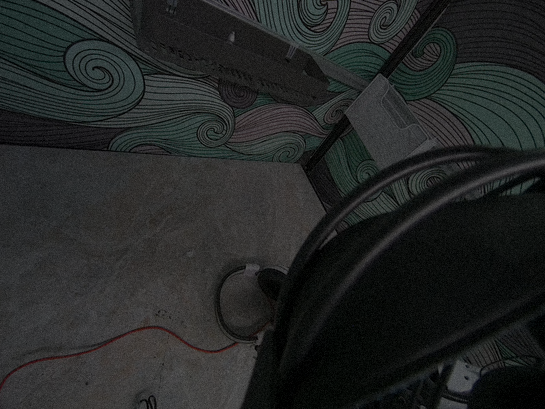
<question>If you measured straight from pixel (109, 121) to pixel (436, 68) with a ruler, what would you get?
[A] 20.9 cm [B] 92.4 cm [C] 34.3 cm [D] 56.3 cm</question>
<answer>[B]</answer>
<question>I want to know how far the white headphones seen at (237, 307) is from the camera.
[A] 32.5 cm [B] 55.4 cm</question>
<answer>[B]</answer>
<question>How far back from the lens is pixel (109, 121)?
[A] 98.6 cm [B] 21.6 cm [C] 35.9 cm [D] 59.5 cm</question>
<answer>[D]</answer>
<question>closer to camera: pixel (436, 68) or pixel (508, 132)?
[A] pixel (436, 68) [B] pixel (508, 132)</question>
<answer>[B]</answer>
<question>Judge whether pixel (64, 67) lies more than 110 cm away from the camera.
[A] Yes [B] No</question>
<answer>[B]</answer>
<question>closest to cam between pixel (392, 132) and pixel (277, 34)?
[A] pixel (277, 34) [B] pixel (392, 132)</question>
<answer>[A]</answer>
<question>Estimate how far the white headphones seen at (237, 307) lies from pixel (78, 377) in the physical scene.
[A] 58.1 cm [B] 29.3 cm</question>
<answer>[B]</answer>
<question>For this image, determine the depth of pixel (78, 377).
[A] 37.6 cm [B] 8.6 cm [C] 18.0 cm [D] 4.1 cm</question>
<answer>[A]</answer>
